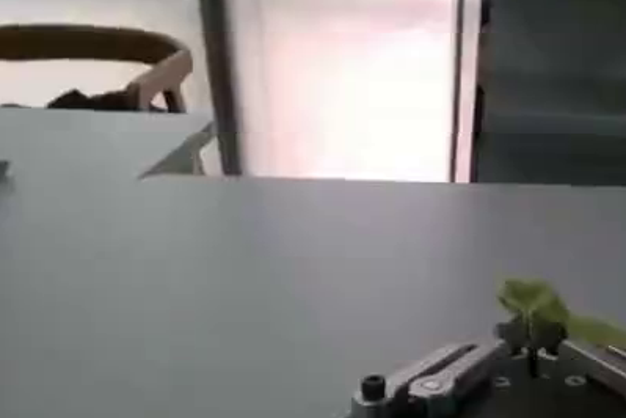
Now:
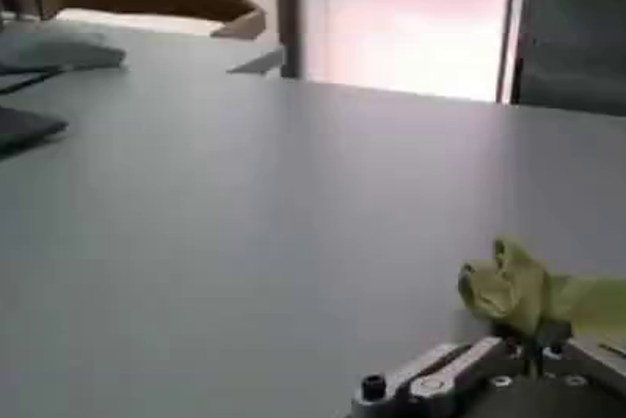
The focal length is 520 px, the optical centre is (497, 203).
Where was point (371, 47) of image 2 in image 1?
[314, 81]
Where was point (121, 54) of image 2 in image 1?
[5, 164]
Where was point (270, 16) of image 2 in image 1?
[198, 56]
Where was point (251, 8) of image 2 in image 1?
[176, 48]
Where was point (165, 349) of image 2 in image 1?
out of view
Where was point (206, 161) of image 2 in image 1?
[117, 353]
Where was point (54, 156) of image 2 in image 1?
out of view
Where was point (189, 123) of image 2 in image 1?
[95, 277]
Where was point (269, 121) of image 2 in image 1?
[200, 258]
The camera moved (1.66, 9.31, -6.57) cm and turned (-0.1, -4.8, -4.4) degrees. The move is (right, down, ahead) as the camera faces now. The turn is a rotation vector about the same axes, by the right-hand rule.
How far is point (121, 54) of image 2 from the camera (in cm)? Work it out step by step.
Match in image 1: (5, 164)
Lens distortion: small
With the camera's turn undone = (5, 164) rotated by (0.1, 4.8, 4.4) degrees = (86, 132)
Shift in y = 132 - 54 = 78 px
Pixels from centre = 132 - 203 = -71 px
Depth = (focal length × move down - pixels from centre × move ahead) / shift = (520 × 9.31 - (-71) × (-6.57)) / 78 = (4841.2 - 466.47) / 78 = 4374.73 / 78 = 56.1 cm
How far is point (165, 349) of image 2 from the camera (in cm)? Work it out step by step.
Match in image 1: out of view, so can't triangulate
Estimated depth ≈ 19.3 cm
